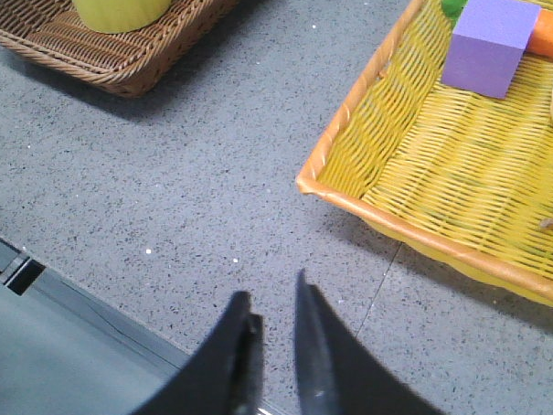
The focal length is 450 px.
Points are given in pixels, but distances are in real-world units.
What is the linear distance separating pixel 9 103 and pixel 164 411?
51.1cm

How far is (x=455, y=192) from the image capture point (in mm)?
371

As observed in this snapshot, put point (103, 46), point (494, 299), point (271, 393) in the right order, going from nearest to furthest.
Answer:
point (271, 393) → point (494, 299) → point (103, 46)

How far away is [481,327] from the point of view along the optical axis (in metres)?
0.322

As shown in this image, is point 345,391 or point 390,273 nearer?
point 345,391

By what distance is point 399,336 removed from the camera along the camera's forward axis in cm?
32.2

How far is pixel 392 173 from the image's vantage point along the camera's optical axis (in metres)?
0.381

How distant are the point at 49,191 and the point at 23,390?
3.225ft

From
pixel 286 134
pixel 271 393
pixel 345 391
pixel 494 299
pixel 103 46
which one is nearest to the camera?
pixel 345 391

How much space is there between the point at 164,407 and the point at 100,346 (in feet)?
4.126

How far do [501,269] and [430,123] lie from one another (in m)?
0.185

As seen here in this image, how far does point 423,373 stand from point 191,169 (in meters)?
0.253

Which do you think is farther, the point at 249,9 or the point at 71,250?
the point at 249,9

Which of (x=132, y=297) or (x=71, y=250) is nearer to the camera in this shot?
(x=132, y=297)

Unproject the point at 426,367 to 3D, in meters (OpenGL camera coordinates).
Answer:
(0.101, -0.108, -0.311)

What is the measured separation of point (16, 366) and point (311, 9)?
116.9 cm

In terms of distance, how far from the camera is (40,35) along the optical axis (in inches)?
20.37

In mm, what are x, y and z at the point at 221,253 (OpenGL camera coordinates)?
(-45, -38, -366)

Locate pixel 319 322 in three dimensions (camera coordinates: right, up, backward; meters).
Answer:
(0.009, -0.023, -0.093)

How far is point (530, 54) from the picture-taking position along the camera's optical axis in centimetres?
45.2

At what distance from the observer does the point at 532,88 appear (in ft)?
1.414

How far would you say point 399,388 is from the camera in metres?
0.071

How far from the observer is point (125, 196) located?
15.82 inches
